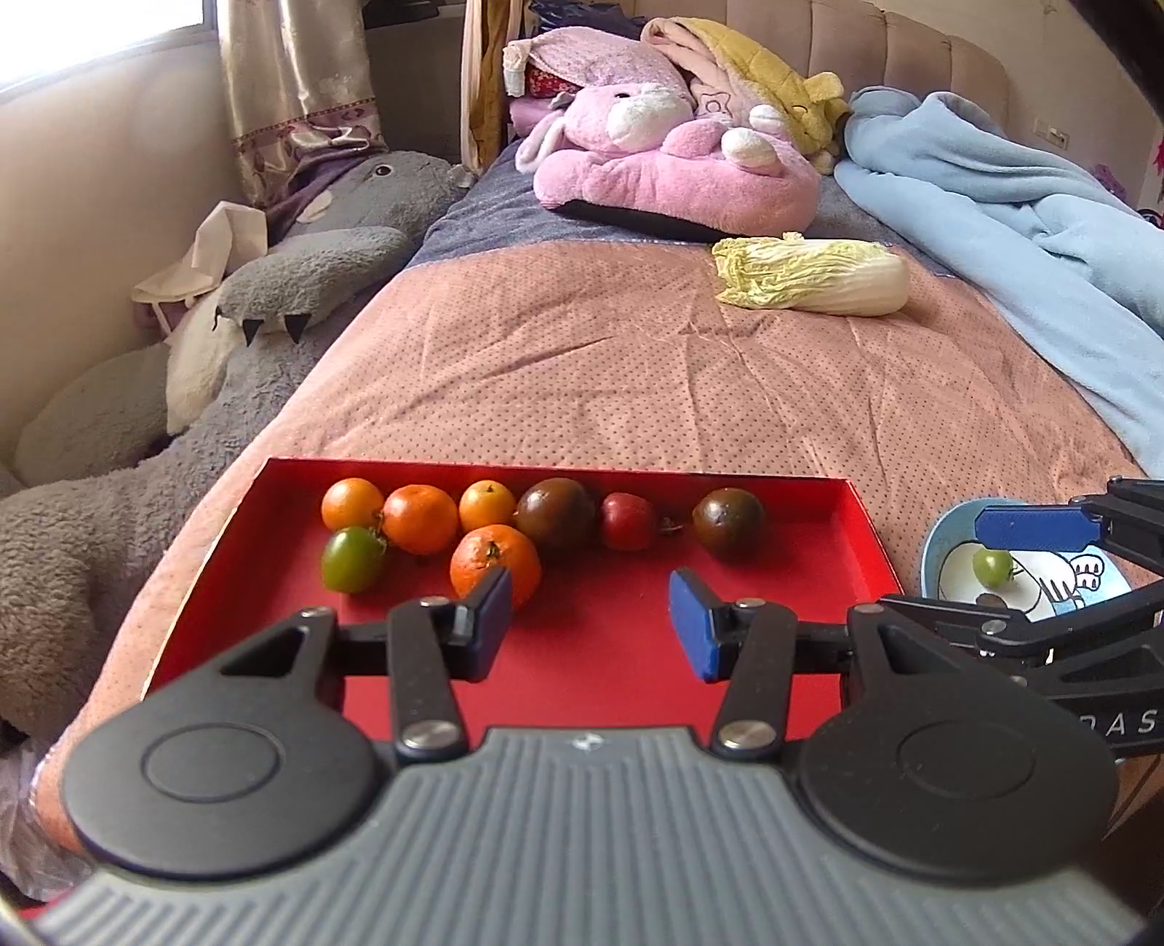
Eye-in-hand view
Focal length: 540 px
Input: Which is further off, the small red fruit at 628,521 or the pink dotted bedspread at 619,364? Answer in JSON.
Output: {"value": "pink dotted bedspread"}
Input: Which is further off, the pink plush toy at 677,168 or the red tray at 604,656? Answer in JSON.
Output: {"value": "pink plush toy"}
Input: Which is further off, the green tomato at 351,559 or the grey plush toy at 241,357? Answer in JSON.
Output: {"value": "grey plush toy"}
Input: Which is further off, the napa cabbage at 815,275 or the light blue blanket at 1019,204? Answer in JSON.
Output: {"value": "light blue blanket"}
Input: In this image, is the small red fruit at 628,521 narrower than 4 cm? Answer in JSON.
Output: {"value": true}
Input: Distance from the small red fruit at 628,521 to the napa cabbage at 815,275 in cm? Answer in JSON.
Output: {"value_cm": 35.0}
